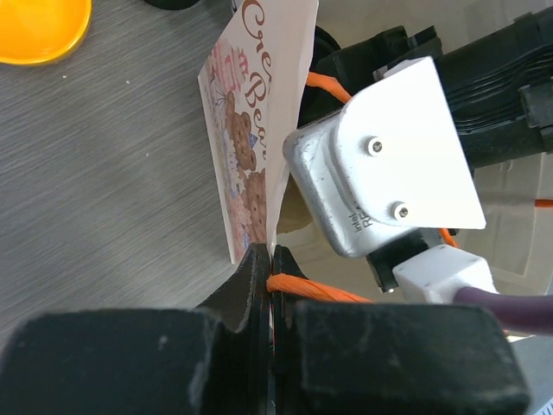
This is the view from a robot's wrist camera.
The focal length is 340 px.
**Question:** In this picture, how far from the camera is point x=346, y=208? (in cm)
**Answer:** 9.7

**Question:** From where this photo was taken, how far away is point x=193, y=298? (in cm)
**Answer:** 38.2

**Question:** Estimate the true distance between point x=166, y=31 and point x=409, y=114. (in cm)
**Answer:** 33.0

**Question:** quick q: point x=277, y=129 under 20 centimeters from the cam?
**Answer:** Yep.

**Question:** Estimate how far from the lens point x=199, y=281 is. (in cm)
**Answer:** 38.2

